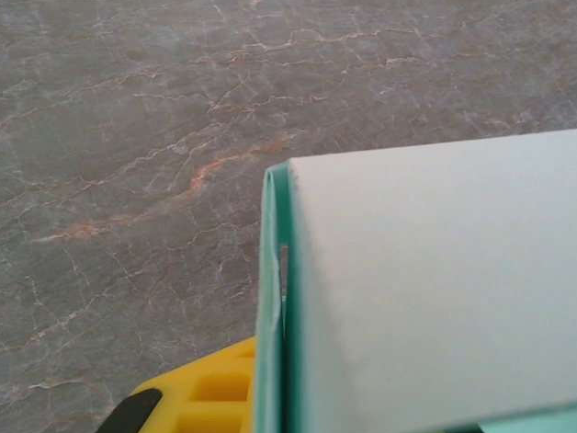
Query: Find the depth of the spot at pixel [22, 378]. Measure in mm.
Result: Around 178 millimetres
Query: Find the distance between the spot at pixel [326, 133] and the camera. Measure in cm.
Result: Around 28.6 centimetres
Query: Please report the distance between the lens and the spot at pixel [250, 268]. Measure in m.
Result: Around 0.227 metres
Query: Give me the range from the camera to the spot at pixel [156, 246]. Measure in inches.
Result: Around 8.7 inches
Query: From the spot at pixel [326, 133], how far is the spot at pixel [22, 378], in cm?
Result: Around 24.5 centimetres
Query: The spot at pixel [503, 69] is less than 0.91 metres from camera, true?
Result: Yep
